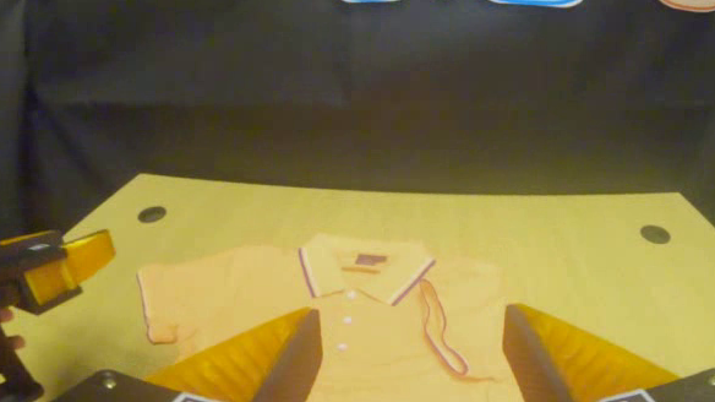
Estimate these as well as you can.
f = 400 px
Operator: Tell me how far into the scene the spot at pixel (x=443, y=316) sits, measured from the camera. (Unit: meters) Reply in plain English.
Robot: The camera is separated from the spot at pixel (x=443, y=316) by 0.409 meters.
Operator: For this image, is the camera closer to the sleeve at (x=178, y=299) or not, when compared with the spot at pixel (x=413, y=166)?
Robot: Yes
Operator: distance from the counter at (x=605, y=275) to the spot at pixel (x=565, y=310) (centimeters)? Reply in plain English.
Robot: distance from the counter at (x=605, y=275) to the spot at pixel (x=565, y=310) is roughly 9.8 centimeters
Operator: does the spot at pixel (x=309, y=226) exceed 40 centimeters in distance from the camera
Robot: Yes
